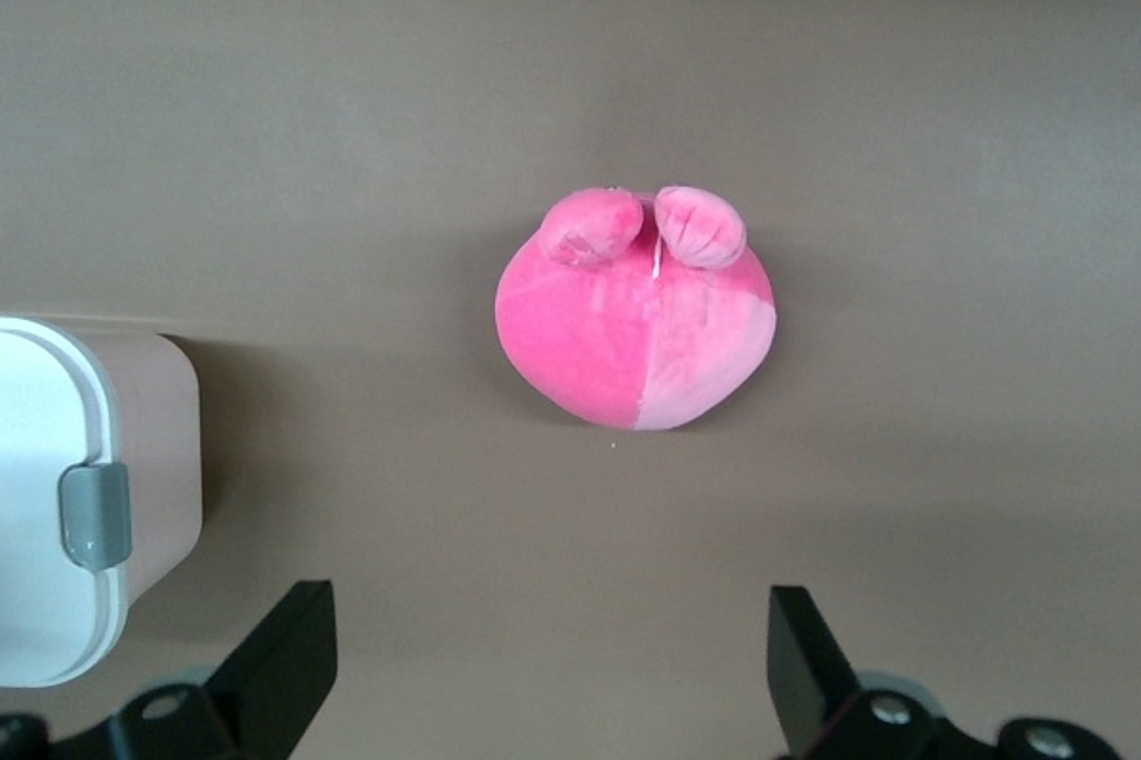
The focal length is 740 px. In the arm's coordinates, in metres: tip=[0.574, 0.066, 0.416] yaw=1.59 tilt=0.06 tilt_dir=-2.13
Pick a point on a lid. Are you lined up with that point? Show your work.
Lid: at (60, 477)
Where the gripper would land: (612, 390)
Error right in the picture ≈ -0.340 m
Error up in the picture ≈ -0.045 m
Picture right, in the arm's axes = (cos(yaw), sin(yaw)) = (cos(1.59), sin(1.59)) = (-0.019, 1.000)
Picture up, in the arm's axes = (-sin(yaw), cos(yaw)) = (-1.000, -0.019)
Move = error right * picture right + error up * picture up = -0.340 * (-0.019, 1.000) + (-0.045) * (-1.000, -0.019) = (0.051, -0.339) m
Target = tip + move = (0.574, 0.066) + (0.051, -0.339) = (0.625, -0.273) m
Distance to move = sqrt(0.051^2 + (-0.339)^2) = 0.343 m
Lined up (within 0.02 m)? 0.343 >= 0.02, so no
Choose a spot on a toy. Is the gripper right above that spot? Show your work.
Toy: at (635, 315)
Where the gripper would land: (612, 390)
Error right in the picture ≈ 0.015 m
Error up in the picture ≈ 0.049 m
Picture right, in the arm's axes = (cos(yaw), sin(yaw)) = (cos(1.59), sin(1.59)) = (-0.019, 1.000)
Picture up, in the arm's axes = (-sin(yaw), cos(yaw)) = (-1.000, -0.019)
Move = error right * picture right + error up * picture up = 0.015 * (-0.019, 1.000) + 0.049 * (-1.000, -0.019) = (-0.049, 0.014) m
Target = tip + move = (0.574, 0.066) + (-0.049, 0.014) = (0.525, 0.080) m
Distance to move = sqrt((-0.049)^2 + 0.014^2) = 0.051 m
Lined up (within 0.02 m)? 0.051 >= 0.02, so no
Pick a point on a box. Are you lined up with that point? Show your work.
Box: at (98, 439)
Where the gripper would land: (612, 390)
Error right in the picture ≈ -0.318 m
Error up in the picture ≈ -0.023 m
Picture right, in the arm's axes = (cos(yaw), sin(yaw)) = (cos(1.59), sin(1.59)) = (-0.019, 1.000)
Picture up, in the arm's axes = (-sin(yaw), cos(yaw)) = (-1.000, -0.019)
Move = error right * picture right + error up * picture up = -0.318 * (-0.019, 1.000) + (-0.023) * (-1.000, -0.019) = (0.029, -0.318) m
Target = tip + move = (0.574, 0.066) + (0.029, -0.318) = (0.603, -0.252) m
Distance to move = sqrt(0.029^2 + (-0.318)^2) = 0.319 m
Lined up (within 0.02 m)? 0.319 >= 0.02, so no
